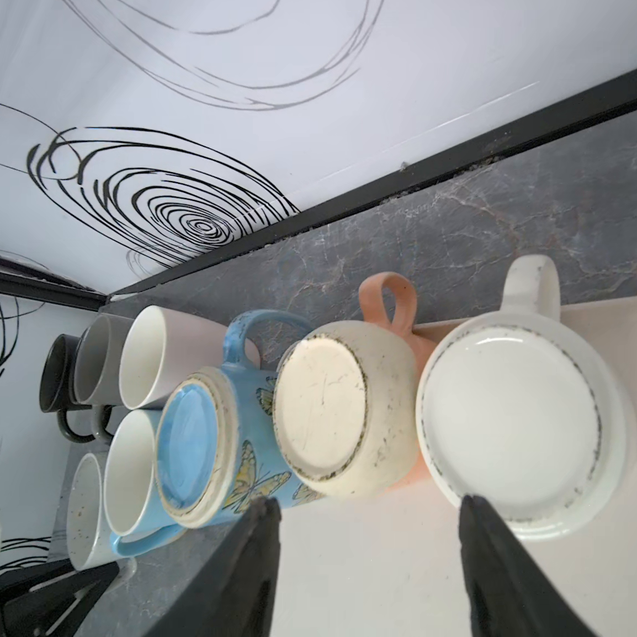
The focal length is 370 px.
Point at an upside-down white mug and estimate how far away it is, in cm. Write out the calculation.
Position in the image: (511, 411)
Endpoints: (425, 461), (605, 362)
Size in pixels = sqrt((605 - 425)**2 + (461 - 362)**2) = 205 px
Physical size ~ 7.8 cm
Distance = focal length * physical size / size in pixels = 370 * 7.8 / 205 = 14.1 cm
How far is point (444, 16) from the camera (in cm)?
21.8
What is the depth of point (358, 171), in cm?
35.4
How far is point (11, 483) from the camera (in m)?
0.63
